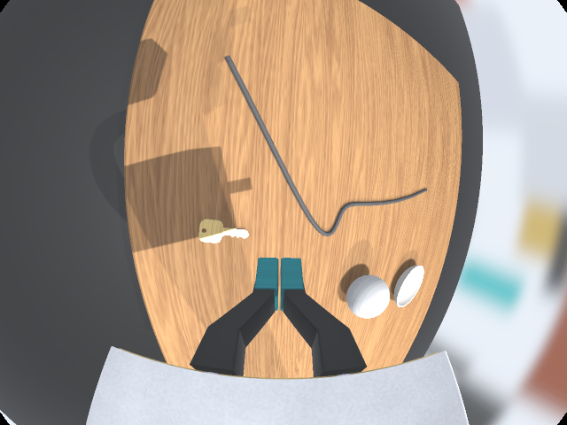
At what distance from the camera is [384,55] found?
21.5cm

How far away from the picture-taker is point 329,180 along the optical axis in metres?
0.216

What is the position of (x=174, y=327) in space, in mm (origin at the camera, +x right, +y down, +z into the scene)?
(-110, 116, 177)

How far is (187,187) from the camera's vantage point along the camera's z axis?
0.160 m

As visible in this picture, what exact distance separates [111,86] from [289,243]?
3.807 feet

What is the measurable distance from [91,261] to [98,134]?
0.657 m

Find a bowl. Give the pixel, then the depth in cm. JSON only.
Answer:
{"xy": [408, 285], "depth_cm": 34.1}

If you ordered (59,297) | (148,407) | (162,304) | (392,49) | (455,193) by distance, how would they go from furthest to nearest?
1. (59,297)
2. (455,193)
3. (392,49)
4. (162,304)
5. (148,407)

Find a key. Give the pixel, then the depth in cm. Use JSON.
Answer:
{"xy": [218, 231], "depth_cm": 17.6}

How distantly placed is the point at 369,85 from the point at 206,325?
0.327m

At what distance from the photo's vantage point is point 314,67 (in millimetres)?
182

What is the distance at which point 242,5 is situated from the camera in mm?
135

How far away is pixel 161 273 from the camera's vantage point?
16.4 cm

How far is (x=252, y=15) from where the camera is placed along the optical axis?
14.3cm

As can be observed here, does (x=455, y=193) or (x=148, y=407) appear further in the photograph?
(x=455, y=193)

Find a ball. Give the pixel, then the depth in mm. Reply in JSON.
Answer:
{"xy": [368, 297], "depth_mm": 223}

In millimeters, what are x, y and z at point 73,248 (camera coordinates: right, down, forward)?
(-1114, 190, 743)

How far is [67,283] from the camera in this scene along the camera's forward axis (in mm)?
740

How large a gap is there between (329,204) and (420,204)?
0.196 meters

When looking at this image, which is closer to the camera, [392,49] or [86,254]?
[392,49]
